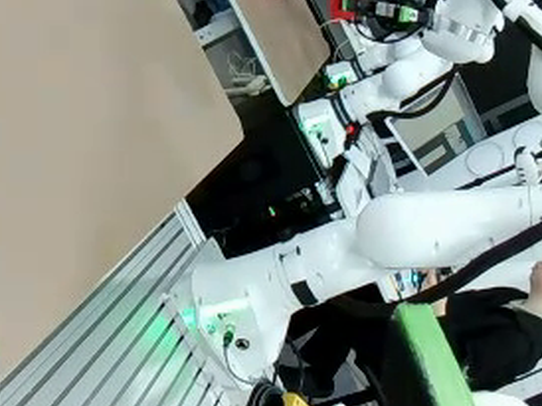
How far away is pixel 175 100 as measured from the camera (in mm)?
1019

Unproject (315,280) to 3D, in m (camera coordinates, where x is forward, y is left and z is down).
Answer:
(1.068, -0.067, 0.115)

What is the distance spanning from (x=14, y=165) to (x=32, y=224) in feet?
0.192

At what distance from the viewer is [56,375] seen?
76.3 cm

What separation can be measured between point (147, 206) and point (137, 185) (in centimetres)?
2.8

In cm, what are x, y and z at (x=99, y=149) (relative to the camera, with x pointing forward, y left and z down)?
(76.8, 18.7, -5.7)

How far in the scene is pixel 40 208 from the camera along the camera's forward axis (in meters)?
0.630

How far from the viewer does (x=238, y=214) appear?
232.6cm

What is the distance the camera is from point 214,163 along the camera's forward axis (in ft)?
3.486

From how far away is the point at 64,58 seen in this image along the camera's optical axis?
0.768m

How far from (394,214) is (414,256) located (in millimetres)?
64

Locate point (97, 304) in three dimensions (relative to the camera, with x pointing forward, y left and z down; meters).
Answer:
(0.893, 0.218, 0.131)

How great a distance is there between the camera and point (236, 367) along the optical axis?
1.123m

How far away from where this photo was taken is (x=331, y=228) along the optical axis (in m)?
1.085

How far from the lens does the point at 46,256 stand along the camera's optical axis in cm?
61.4

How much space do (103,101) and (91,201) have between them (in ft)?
0.515
